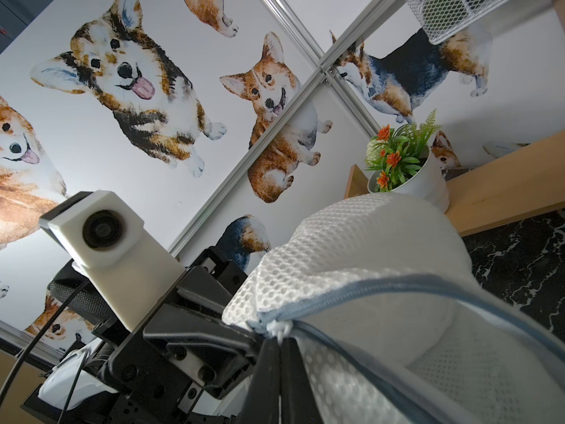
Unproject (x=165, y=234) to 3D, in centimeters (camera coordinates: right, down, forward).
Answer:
(-31.8, 5.7, 63.9)

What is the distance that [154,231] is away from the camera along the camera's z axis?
2.071 feet

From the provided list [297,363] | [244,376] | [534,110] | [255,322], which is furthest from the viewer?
[534,110]

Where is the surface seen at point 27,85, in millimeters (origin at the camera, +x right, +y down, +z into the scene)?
(-575, -266, 532)

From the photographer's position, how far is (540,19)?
13.87 inches

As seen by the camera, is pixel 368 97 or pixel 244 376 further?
pixel 368 97

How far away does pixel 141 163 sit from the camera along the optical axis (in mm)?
609

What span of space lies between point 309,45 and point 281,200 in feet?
1.374

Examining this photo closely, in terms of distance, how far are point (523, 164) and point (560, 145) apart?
0.160ft

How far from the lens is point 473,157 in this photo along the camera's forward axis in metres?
0.601

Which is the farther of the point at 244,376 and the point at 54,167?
the point at 54,167

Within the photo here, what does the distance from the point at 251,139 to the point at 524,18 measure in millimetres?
558

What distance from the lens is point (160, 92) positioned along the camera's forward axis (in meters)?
0.607

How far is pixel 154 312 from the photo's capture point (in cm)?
15.4

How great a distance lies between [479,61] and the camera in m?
0.441

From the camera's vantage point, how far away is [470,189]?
0.459 meters

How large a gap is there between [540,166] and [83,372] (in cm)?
76.6
